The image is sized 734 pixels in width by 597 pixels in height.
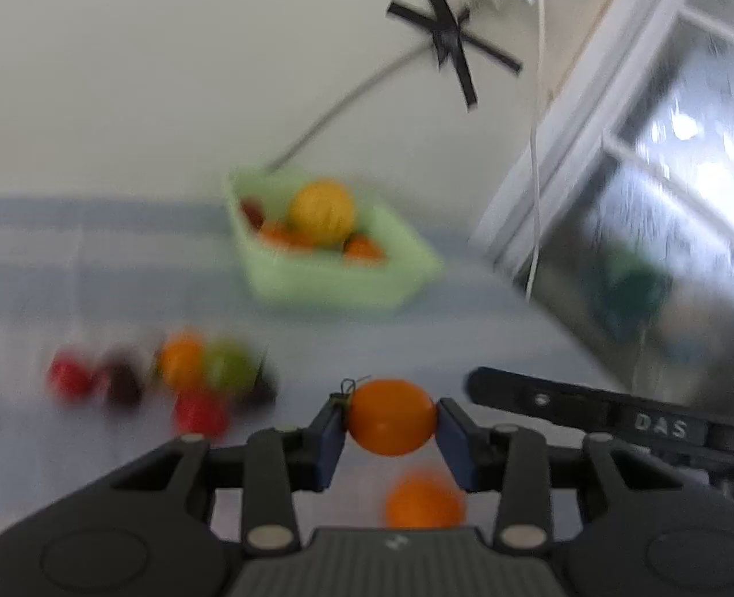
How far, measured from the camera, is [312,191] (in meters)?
0.39

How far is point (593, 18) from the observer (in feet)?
1.61

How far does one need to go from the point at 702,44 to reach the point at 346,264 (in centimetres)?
63.6

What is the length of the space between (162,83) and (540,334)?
1.546 feet

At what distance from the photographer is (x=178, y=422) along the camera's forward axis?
18.1cm

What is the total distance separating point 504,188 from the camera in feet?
2.16

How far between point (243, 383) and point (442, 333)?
21.6 centimetres

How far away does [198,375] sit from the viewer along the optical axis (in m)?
0.20

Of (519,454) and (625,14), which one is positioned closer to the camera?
(519,454)

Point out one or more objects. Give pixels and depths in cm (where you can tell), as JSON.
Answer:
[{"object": "window", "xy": [702, 173]}, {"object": "white cable", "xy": [534, 144]}, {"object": "small orange fruit", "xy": [389, 409], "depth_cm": 13.4}, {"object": "pale green basket", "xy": [328, 282], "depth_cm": 31.3}, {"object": "big yellow fruit", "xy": [322, 210], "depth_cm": 38.7}]

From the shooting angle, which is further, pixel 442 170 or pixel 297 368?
pixel 442 170

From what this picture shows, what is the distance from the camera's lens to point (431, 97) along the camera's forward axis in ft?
1.57

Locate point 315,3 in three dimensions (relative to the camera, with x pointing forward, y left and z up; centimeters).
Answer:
(33.5, 5.4, 27.8)

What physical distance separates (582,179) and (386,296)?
45.3 cm

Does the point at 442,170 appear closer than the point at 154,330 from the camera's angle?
No

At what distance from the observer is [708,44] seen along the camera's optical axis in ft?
1.31

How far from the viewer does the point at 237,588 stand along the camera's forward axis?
4.8 cm

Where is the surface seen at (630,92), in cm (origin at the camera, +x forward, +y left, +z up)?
(51.3, -39.8, 32.1)
